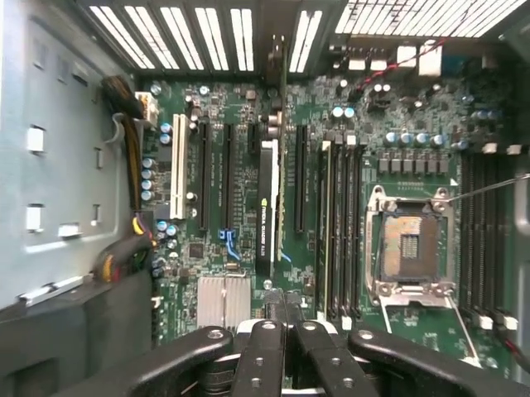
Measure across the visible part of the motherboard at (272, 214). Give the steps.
Real span ~ 31.8 cm
Edges: (144, 209), (511, 224)
Apparent span = sqrt((511 - 144)**2 + (224 - 209)**2) = 367 px
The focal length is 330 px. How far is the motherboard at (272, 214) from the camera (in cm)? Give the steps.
Distance = focal length * real span / apparent span = 330 * 31.8 / 367 = 28.6 cm
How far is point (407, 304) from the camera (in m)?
0.268
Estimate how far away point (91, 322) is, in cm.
16.8
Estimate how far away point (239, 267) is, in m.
0.278
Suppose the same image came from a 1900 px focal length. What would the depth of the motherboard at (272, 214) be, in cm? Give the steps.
Distance = focal length * real span / apparent span = 1900 * 31.8 / 367 = 164.6 cm
